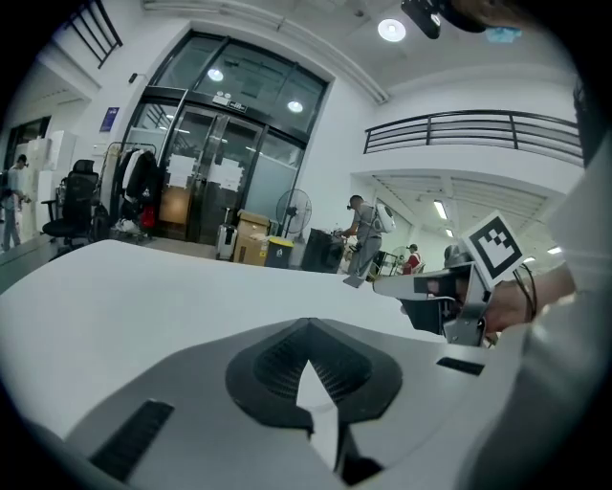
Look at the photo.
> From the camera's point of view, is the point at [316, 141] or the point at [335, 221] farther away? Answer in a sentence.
Out of the point at [335, 221] and the point at [316, 141], the one further from the camera is the point at [335, 221].
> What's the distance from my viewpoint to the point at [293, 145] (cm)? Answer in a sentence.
The distance between the lens and the point at [293, 145] is 268 cm.
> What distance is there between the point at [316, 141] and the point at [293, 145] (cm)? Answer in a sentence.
As the crow flies, the point at [316, 141] to the point at [293, 145] is 49 cm.
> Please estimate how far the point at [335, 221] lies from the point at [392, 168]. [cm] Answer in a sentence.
The direct distance between the point at [335, 221] and the point at [392, 168] works out to 163 cm.
